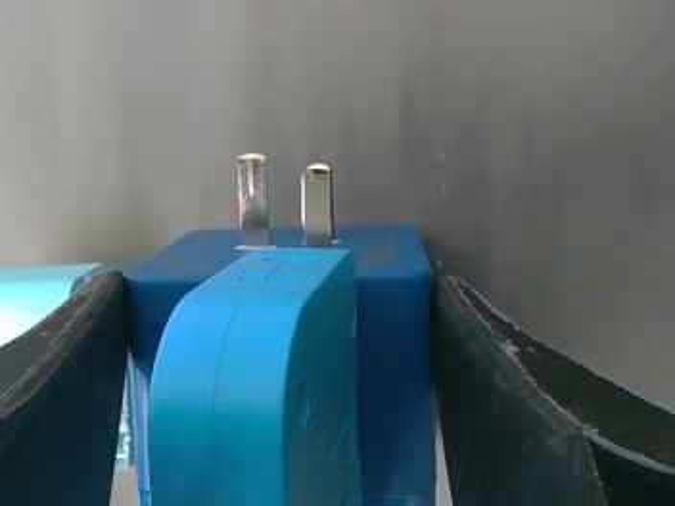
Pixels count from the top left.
If someone meant to list the blue adapter located at 254,399 and the blue cube socket located at 390,252 from right to left but mistakenly went left to right, which would they name first, the blue adapter located at 254,399 or the blue cube socket located at 390,252? -> the blue adapter
With left and right reversed by mistake, which of the blue adapter located at 254,399 or the blue cube socket located at 390,252 would be picked as 'the one on the left'? -> the blue cube socket
